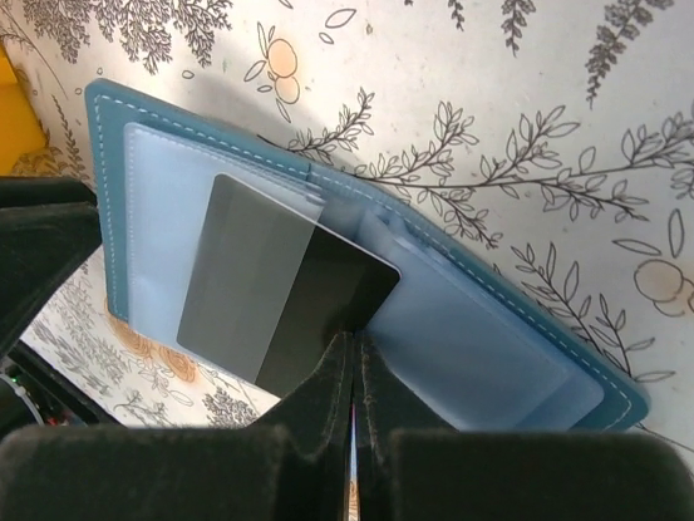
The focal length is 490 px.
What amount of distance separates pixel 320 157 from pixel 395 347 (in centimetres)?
5.7

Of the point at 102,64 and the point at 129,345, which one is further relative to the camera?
the point at 129,345

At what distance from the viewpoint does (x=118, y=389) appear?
324 millimetres

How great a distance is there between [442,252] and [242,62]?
7.8 centimetres

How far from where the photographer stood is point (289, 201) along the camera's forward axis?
12.7cm

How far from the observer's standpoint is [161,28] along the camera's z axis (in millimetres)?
155

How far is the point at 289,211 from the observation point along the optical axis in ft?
0.422

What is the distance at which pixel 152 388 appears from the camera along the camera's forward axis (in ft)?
0.941

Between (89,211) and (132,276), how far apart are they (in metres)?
0.026

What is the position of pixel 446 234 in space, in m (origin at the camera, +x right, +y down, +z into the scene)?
(0.025, -0.007, 0.125)

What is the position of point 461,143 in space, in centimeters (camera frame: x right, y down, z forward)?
(2.6, -2.7, 11.2)

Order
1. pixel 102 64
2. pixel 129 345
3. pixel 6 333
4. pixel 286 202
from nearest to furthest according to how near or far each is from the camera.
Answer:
pixel 286 202 → pixel 6 333 → pixel 102 64 → pixel 129 345

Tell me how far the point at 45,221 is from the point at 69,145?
0.266 ft

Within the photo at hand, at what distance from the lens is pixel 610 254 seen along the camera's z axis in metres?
0.102

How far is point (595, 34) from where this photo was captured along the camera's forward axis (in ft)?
0.290

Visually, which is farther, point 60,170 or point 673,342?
point 60,170

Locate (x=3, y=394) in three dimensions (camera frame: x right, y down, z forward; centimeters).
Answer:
(-29.7, 11.6, 42.4)

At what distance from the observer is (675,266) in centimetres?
9.6

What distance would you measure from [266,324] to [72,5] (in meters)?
0.133

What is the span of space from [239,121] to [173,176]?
1.17 inches

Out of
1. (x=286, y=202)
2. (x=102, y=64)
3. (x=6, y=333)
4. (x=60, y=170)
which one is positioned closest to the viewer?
(x=286, y=202)

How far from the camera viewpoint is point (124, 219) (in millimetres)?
150

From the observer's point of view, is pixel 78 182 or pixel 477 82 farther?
pixel 78 182
